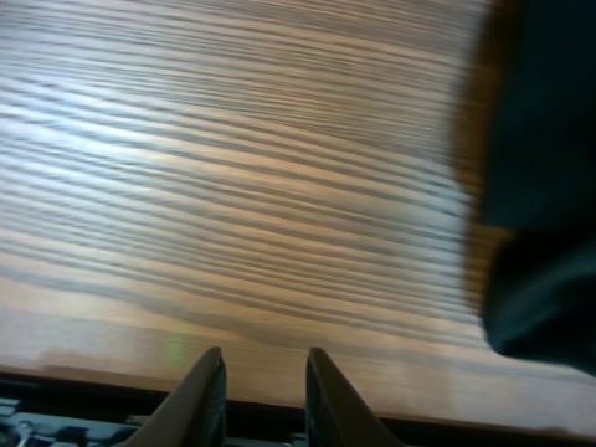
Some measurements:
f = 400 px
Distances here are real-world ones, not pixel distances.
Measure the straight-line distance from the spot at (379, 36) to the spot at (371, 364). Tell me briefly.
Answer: About 0.206m, straight-line.
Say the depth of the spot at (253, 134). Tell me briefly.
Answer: It's 0.156m away.
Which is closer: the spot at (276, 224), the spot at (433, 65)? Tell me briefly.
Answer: The spot at (433, 65) is nearer.
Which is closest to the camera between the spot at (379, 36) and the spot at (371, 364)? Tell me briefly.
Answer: Closer: the spot at (379, 36)
